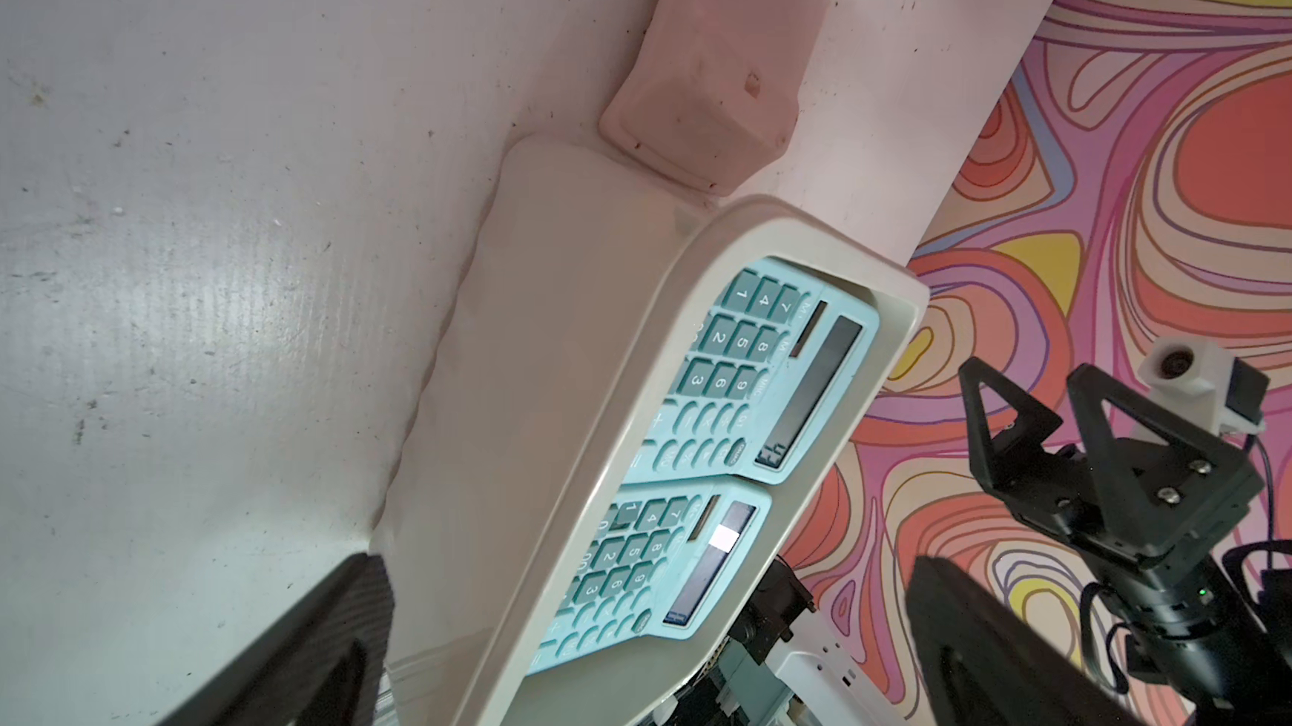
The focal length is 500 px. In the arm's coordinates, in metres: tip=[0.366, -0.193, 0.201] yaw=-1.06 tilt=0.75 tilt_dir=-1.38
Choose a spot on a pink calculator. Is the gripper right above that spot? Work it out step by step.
Pink calculator: pixel (716, 44)
Spot straight below the gripper: (375, 207)
Gap right in the image ≈ 0.160 m
Gap up in the image ≈ 0.039 m
Image right, in the arm's axes = (cos(yaw), sin(yaw)) = (cos(-1.06), sin(-1.06)) = (0.489, -0.872)
Image up, in the arm's axes = (-sin(yaw), cos(yaw)) = (0.872, 0.489)
Move = gap right × image right + gap up × image up = 0.160 × (0.489, -0.872) + 0.039 × (0.872, 0.489) = (0.112, -0.120) m
New position = tip + move = (0.366, -0.193) + (0.112, -0.120) = (0.478, -0.313) m
Distance to move = √(0.112² + (-0.120)²) = 0.164 m
Lined up (within 0.02 m)? 0.164 ≥ 0.02, so no
